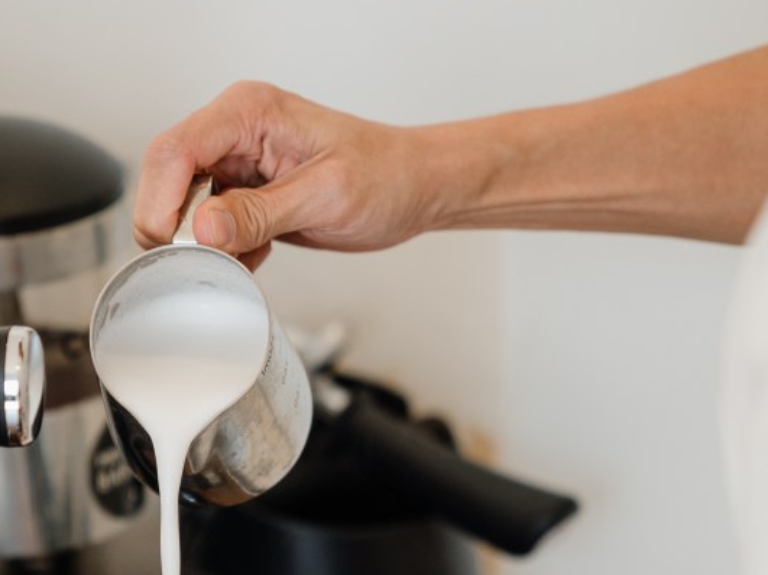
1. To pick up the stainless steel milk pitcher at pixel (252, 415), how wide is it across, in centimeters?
My estimate is 8.4 centimeters.
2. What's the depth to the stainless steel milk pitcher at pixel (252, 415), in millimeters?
Maybe 1072 millimeters.
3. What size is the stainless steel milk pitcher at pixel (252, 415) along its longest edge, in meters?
0.132 meters, roughly.
